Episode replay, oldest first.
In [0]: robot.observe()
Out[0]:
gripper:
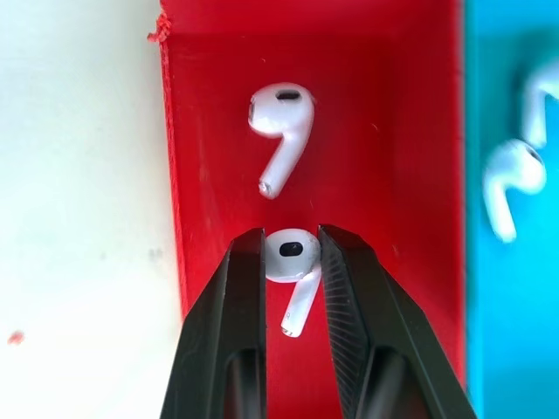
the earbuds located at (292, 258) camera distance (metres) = 0.10
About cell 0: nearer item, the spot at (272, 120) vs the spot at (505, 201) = spot at (272, 120)
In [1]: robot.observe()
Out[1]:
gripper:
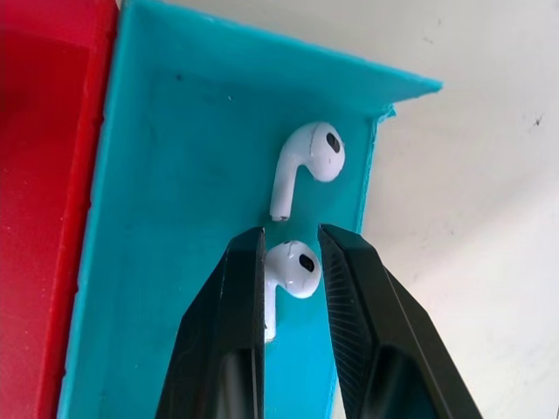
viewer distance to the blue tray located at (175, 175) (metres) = 0.11
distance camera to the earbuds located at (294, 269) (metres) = 0.10
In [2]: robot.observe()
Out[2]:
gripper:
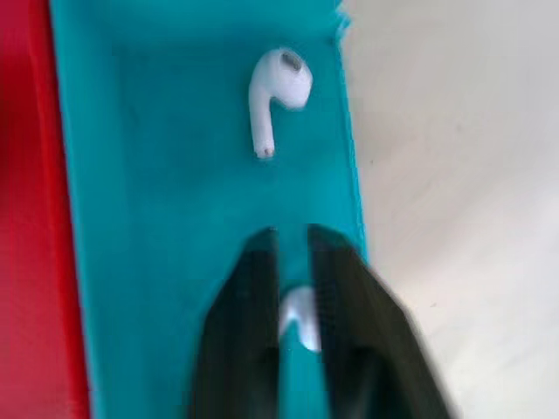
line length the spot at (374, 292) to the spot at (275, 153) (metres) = 0.07
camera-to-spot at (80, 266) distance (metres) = 0.08
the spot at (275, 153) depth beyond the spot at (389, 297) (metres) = 0.05
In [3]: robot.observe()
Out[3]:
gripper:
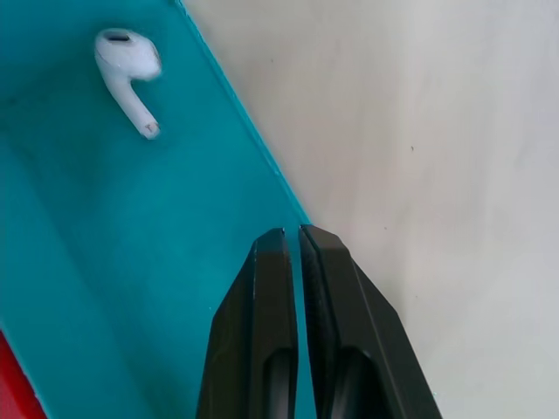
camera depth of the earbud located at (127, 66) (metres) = 0.14
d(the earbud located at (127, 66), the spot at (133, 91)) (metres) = 0.01
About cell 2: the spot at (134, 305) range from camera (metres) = 0.08
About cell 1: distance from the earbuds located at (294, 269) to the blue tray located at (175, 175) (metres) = 0.05
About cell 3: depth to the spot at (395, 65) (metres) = 0.15
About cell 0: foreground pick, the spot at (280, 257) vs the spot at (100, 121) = spot at (280, 257)
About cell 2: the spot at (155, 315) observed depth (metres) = 0.09
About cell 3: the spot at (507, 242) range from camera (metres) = 0.14
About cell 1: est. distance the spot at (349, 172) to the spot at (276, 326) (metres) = 0.06
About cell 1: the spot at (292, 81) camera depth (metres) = 0.10
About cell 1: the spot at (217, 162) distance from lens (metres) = 0.11
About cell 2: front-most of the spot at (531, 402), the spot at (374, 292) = spot at (374, 292)
